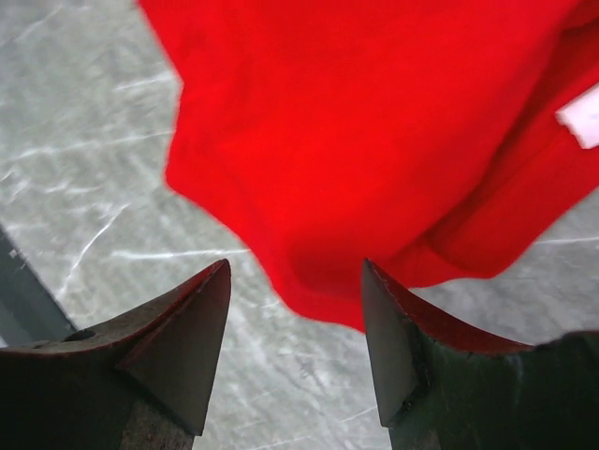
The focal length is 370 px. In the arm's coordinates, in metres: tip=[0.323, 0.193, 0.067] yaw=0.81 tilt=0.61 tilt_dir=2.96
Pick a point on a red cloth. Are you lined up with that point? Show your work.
Red cloth: pixel (387, 131)
Where the gripper would land, going straight down: (322, 236)
Offset right in the picture ≈ 0.027 m
Offset up in the picture ≈ 0.051 m
Picture right, in the arm's axes = (cos(yaw), sin(yaw)) = (cos(0.81), sin(0.81)) = (0.689, 0.724)
Picture up, in the arm's axes = (-sin(yaw), cos(yaw)) = (-0.724, 0.689)
Move = offset right × picture right + offset up × picture up = 0.027 × (0.689, 0.724) + 0.051 × (-0.724, 0.689) = (-0.018, 0.055) m
Target = tip + move = (0.323, 0.193) + (-0.018, 0.055) = (0.305, 0.248) m
Length of the move = √((-0.018)² + 0.055²) = 0.058 m
Lined up (within 0.02 m)? 0.058 ≥ 0.02, so no
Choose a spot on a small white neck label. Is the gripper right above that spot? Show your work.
Small white neck label: pixel (578, 114)
Where the gripper would land, going straight down: (322, 236)
Offset right in the picture ≈ 0.095 m
Offset up in the picture ≈ 0.060 m
Picture right, in the arm's axes = (cos(yaw), sin(yaw)) = (cos(0.81), sin(0.81)) = (0.689, 0.724)
Picture up, in the arm's axes = (-sin(yaw), cos(yaw)) = (-0.724, 0.689)
Move = offset right × picture right + offset up × picture up = 0.095 × (0.689, 0.724) + 0.060 × (-0.724, 0.689) = (0.022, 0.110) m
Target = tip + move = (0.323, 0.193) + (0.022, 0.110) = (0.345, 0.303) m
Length of the move = √(0.022² + 0.110²) = 0.112 m
Lined up (within 0.02 m)? 0.112 ≥ 0.02, so no
